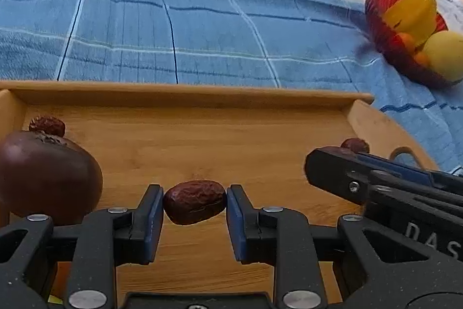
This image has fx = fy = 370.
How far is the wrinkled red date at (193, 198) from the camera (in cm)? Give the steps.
Actual size ≈ 1.8 cm
Endpoints: (189, 181), (199, 222)
Apparent size = √((199 - 189)² + (222 - 181)²) = 42 px
Distance = focal length · actual size / apparent size = 370 · 1.8 / 42 = 15.9 cm
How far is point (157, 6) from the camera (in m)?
0.449
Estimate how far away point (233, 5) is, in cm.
51.5
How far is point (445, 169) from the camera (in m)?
0.317
